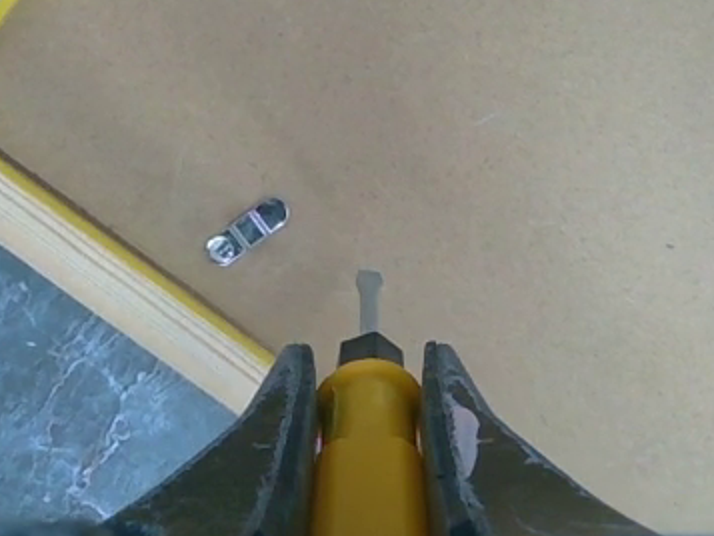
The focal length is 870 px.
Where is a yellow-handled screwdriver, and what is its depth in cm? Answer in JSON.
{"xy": [355, 495], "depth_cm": 8.5}
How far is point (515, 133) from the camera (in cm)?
21.9
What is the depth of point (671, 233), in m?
0.223
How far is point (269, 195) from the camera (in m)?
0.221
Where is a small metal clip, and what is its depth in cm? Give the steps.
Pixel: (261, 223)
Opposite edges: (210, 258), (284, 204)
Size in the image = √((284 - 210)² + (258 - 204)²) = 92 px
Physical size ≈ 2.4 cm
Depth = focal length · physical size / size in the image = 870 · 2.4 / 92 = 22.7 cm
